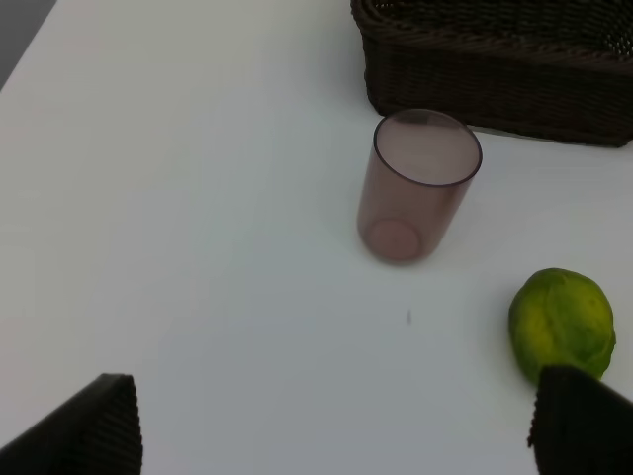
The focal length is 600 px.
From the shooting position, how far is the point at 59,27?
1.799 ft

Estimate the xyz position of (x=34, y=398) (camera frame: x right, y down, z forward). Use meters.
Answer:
(-0.167, 0.091, 0.352)

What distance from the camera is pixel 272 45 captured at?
0.567m

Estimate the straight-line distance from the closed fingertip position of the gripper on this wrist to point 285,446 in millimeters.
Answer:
244

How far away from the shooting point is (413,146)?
40.0cm

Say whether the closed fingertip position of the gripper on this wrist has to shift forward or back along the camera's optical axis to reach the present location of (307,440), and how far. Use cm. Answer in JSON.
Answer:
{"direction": "forward", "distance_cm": 22.9}

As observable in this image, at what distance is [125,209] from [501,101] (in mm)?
309

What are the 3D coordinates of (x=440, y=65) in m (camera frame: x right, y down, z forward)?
(0.091, -0.136, 0.465)

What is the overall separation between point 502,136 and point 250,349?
0.976 feet

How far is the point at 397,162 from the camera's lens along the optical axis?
1.332 feet

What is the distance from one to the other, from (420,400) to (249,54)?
34.9cm

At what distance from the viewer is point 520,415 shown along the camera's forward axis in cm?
37.7

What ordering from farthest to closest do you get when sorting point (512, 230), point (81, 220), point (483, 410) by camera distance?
point (512, 230)
point (81, 220)
point (483, 410)

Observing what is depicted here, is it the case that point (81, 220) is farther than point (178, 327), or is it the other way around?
point (81, 220)

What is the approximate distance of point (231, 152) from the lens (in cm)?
48.2

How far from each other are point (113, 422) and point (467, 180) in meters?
0.288

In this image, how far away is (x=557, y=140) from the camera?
529mm

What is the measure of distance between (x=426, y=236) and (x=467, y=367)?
9.0 centimetres

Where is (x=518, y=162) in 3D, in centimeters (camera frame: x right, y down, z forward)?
(16.7, -6.7, 51.2)

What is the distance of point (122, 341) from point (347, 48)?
35.0 centimetres

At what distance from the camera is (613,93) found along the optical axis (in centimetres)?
47.1

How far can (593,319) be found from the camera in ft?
1.183

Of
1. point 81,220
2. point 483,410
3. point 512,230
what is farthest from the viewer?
point 512,230

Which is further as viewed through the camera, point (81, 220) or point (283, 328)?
point (81, 220)

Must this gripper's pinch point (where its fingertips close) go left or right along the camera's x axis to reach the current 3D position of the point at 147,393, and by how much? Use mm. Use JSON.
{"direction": "left", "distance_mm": 107}

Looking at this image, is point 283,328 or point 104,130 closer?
point 283,328

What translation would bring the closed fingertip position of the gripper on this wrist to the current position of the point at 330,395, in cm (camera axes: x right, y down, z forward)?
(0.2, 6.5, 24.8)
